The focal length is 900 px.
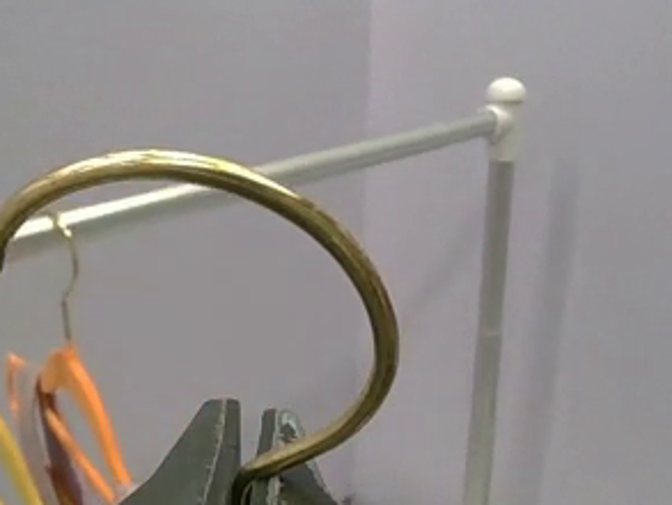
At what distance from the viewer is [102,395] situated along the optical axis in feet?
2.60

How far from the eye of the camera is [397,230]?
993mm

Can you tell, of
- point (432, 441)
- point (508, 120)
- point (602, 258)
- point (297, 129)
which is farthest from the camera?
point (432, 441)

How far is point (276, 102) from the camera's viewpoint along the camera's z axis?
88.5cm

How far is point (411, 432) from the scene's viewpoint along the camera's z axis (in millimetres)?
1055

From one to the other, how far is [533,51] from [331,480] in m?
0.59

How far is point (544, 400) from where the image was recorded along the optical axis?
35.66 inches

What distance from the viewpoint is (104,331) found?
30.49 inches

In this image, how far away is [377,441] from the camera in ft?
3.61

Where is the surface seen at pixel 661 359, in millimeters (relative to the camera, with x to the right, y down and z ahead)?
(291, 96, 807)

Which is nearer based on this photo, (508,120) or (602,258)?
(508,120)

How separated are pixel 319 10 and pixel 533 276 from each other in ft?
1.11

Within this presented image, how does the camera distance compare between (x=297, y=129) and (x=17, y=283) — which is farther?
(x=297, y=129)

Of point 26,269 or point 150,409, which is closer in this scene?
point 26,269

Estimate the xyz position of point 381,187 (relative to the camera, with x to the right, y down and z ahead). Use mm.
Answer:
(50, -72, 995)

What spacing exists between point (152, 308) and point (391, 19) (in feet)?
1.25

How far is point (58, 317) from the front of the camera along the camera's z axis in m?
0.74

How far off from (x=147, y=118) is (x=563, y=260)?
1.329 feet

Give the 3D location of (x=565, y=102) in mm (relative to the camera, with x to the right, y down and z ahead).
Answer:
(204, -134, 810)

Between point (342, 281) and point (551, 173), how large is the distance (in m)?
0.28

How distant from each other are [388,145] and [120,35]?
10.41 inches

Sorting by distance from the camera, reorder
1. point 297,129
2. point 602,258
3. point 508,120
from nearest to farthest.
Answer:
point 508,120, point 602,258, point 297,129

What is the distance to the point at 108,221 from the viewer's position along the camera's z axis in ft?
1.54
